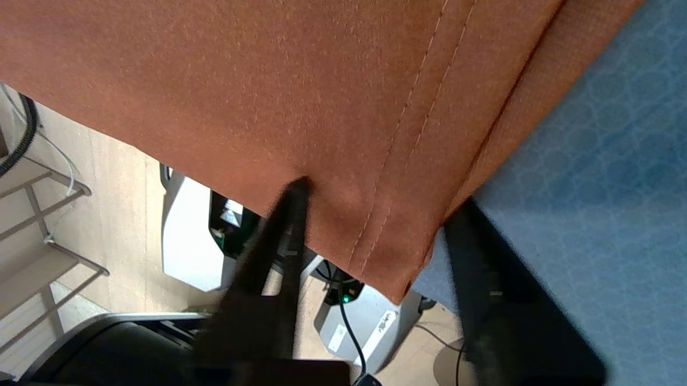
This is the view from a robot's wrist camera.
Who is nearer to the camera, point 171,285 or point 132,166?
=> Point 132,166.
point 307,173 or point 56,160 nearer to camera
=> Point 307,173.
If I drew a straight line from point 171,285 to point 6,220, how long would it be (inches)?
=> Approximately 23.6 inches.
